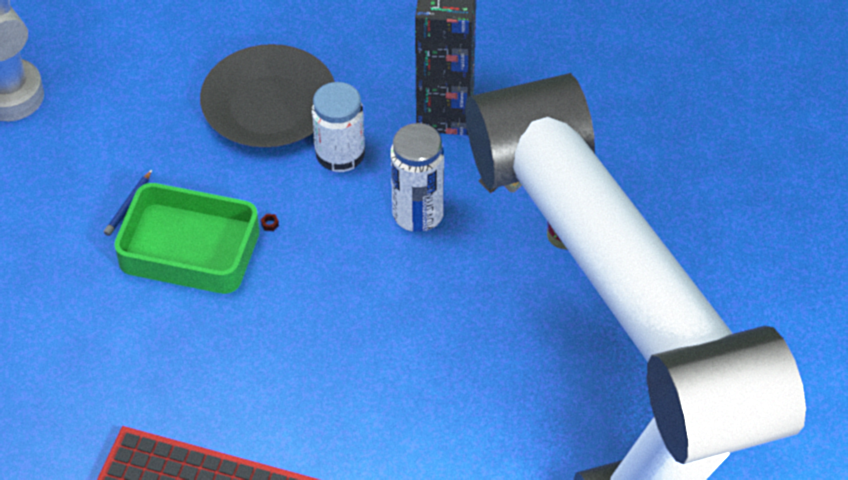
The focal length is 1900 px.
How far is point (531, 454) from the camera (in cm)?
208.8
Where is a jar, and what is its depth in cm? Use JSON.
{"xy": [417, 177], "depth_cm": 218.3}
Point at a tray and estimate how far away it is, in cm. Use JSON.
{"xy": [187, 238], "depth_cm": 226.4}
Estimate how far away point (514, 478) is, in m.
2.069
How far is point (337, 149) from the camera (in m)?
2.287
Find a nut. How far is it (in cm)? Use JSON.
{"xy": [269, 226], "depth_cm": 226.5}
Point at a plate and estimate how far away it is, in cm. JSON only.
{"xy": [263, 94], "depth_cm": 239.9}
